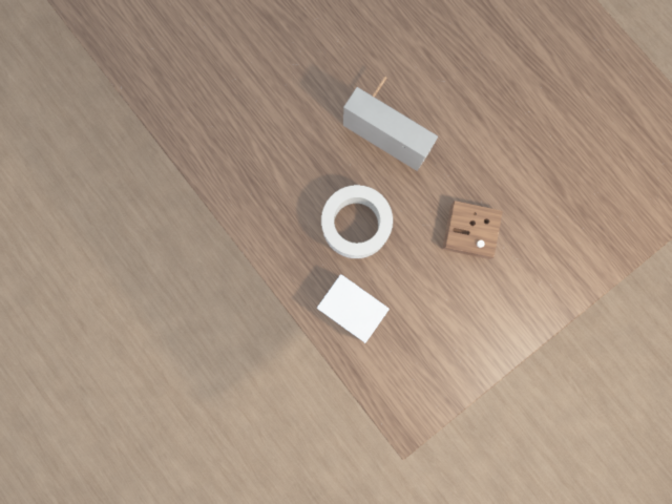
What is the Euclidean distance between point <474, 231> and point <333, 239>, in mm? 233 mm
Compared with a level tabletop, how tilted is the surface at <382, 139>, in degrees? 90 degrees
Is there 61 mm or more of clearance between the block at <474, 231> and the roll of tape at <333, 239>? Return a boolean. true
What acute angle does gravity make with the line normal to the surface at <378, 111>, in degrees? 0 degrees
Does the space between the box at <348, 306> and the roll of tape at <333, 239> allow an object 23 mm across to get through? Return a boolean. true
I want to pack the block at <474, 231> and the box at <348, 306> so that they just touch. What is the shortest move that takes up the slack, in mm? 139 mm
